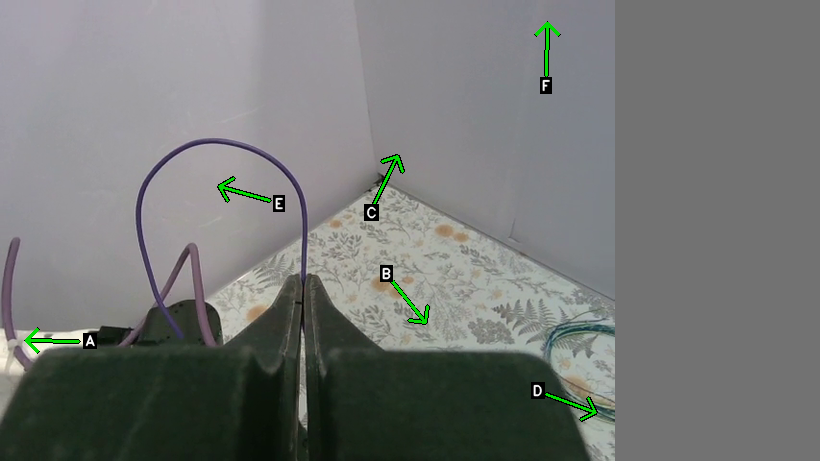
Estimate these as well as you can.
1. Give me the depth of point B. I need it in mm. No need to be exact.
Roughly 696 mm.
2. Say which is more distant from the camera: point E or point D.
Point E.
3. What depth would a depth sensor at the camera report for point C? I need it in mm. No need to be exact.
Roughly 954 mm.
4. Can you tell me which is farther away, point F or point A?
Point F.
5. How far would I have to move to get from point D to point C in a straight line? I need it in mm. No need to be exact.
Roughly 644 mm.
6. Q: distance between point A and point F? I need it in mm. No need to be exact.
Roughly 760 mm.
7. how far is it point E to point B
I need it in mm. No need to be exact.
Roughly 492 mm.
